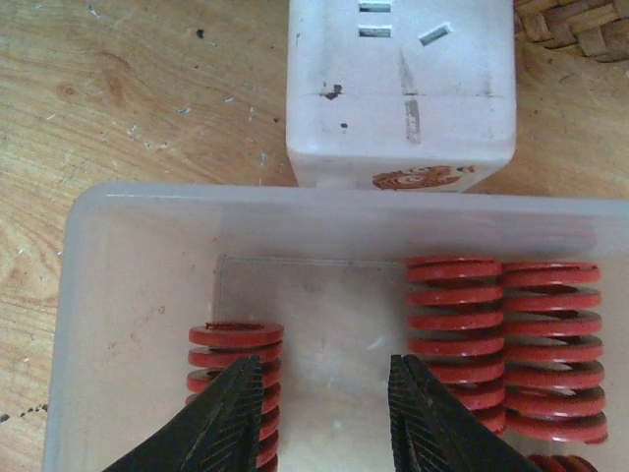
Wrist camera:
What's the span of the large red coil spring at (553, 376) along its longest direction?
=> Approximately 2.0 inches.
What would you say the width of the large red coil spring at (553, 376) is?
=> Something like 1.0 inches.
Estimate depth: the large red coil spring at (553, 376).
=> About 4.2 inches.
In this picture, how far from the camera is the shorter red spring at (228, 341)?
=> About 4.3 inches.
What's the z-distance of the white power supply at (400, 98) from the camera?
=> It's 3.5 inches away.
